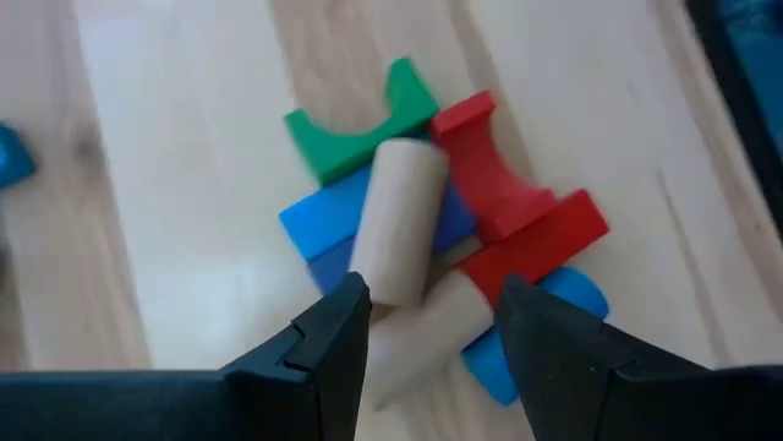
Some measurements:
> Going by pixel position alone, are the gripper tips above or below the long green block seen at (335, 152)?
below
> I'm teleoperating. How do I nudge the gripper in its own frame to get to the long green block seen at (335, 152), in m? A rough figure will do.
0.03 m left / 0.03 m up / 0.06 m forward
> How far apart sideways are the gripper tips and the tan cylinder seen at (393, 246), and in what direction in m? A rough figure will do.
0.01 m left
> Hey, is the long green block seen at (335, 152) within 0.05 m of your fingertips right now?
no
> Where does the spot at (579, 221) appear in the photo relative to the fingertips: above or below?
above
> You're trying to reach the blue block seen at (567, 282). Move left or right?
right
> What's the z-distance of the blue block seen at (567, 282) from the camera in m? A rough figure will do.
0.17 m
